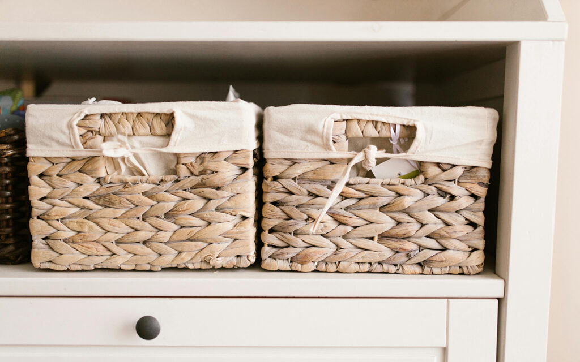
Tell me how far into the scene the woven storage basket seen at column 372, row 203 sits, measured from the camera. (in centimetres) Just the number. 64.2
distance from camera to the fabric tie seen at column 345, row 177 (centimetres)? Just the number. 63.1
In three-dimensional space, how far apart are the woven storage basket seen at column 372, row 203 and the fabric tie seen at column 345, row 177 (centimetres)? Just the number. 5.0
depth from camera for the cream canvas liner seen at column 426, row 146
(in centimetres) Just the number. 63.2
what is distance of the spot at column 369, row 263 to the camera
(in centimetres) Just the number. 65.9
